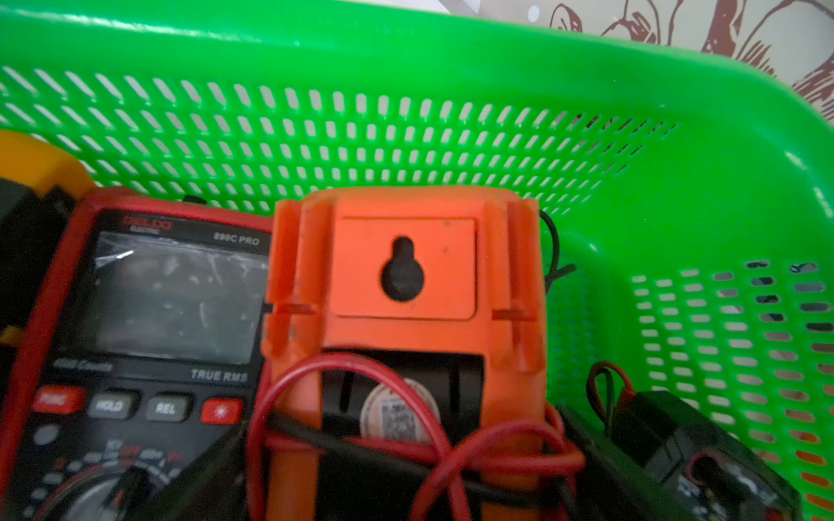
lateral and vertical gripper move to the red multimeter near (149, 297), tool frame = 9 centimeters to the left / 3 centimeters up
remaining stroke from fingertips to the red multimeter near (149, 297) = 2 centimeters
